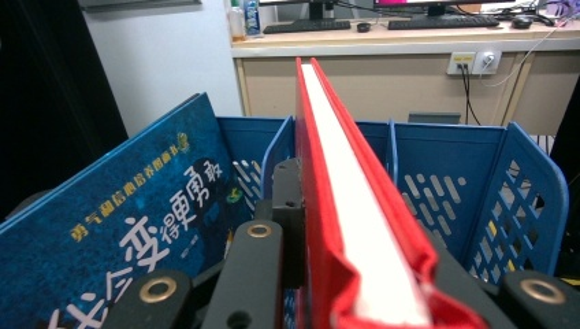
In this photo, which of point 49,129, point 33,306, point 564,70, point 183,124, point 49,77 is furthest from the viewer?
point 49,129

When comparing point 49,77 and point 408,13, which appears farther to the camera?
point 408,13

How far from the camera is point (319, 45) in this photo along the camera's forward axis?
1.268 m

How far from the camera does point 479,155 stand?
0.757ft

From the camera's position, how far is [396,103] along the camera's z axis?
132.9 cm

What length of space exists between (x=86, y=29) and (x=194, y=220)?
4.549ft

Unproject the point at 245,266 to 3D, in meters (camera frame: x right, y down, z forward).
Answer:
(-0.009, 0.021, 0.061)

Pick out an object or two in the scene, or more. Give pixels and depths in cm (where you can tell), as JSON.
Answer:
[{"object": "held book", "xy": [342, 191]}, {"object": "rack", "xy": [520, 199], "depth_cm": 19.2}]

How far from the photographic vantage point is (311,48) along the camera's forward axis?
127.5 centimetres

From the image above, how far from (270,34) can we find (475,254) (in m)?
1.432

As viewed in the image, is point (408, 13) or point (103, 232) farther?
point (408, 13)

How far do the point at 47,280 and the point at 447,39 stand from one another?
1388mm

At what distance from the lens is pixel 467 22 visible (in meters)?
1.260

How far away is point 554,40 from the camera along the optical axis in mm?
1072

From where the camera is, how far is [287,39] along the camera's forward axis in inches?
53.67

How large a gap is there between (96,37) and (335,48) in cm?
120.5

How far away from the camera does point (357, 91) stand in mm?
1340

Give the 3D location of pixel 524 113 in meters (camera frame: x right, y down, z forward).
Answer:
(0.988, -0.216, 1.234)
